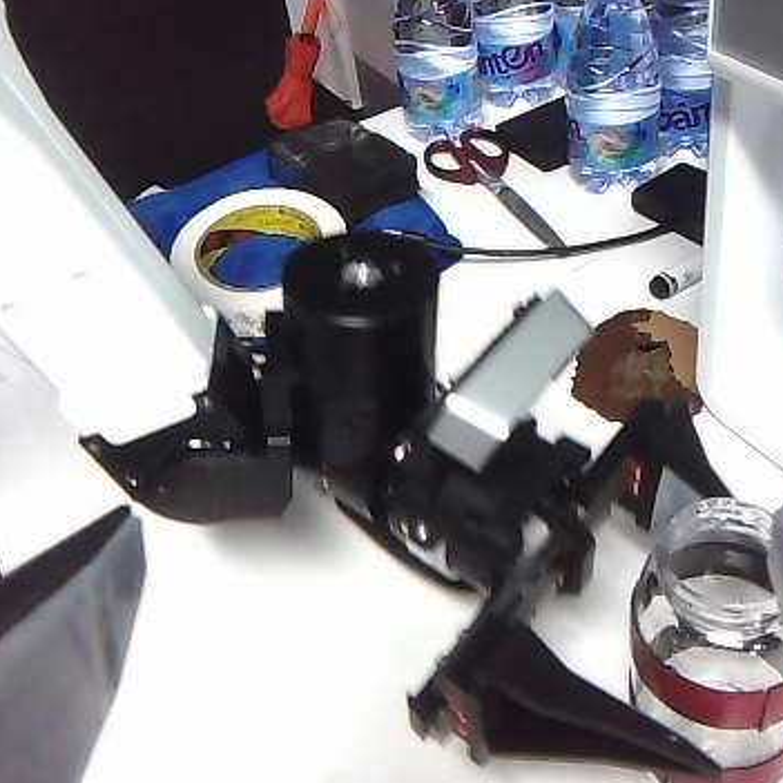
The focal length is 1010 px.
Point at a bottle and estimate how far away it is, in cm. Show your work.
Pixel: (436, 52)
Edges: (393, 36), (471, 28)
Apparent span = sqrt((471 - 393)^2 + (36 - 28)^2) = 78 px
Physical span: about 6.2 cm
Distance from the camera = focal length * physical span / apparent span = 1010 * 6.2 / 78 = 80.3 cm
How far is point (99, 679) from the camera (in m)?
0.098
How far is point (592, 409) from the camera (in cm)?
57.9
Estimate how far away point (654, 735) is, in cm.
34.0
